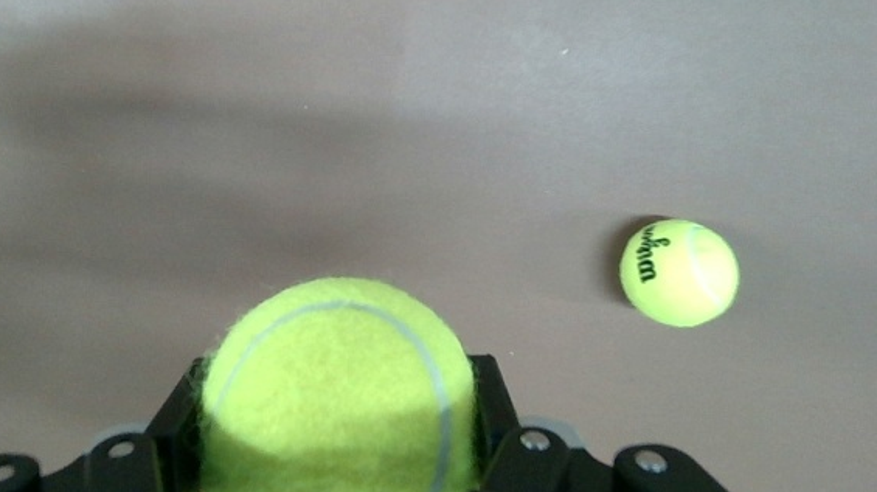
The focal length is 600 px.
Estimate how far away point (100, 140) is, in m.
0.448
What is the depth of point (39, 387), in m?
0.478
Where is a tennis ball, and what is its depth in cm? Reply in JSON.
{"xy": [340, 404], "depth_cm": 11.1}
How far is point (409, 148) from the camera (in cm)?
42.3
